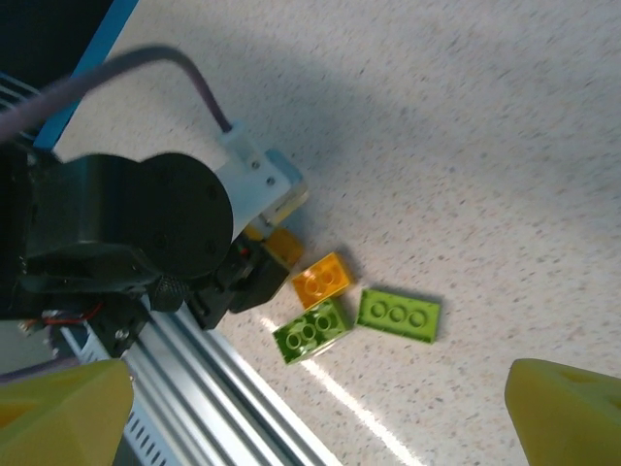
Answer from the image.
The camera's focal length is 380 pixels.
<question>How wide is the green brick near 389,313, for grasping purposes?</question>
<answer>1.2 inches.</answer>
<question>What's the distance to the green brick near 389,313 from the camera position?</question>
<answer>12.1 inches.</answer>
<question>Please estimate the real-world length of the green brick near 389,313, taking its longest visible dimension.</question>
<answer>2.5 inches.</answer>
